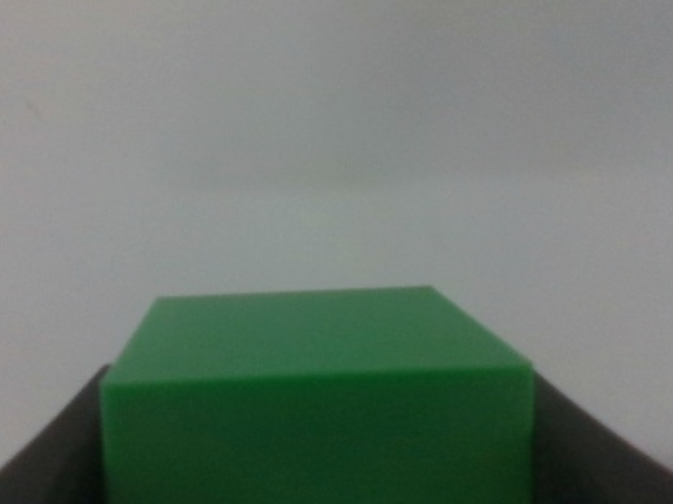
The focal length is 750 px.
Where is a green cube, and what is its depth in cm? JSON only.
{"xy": [309, 408], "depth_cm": 8.9}
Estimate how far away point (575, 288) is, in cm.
19.8
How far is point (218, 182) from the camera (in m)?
0.193
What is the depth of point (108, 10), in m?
0.188
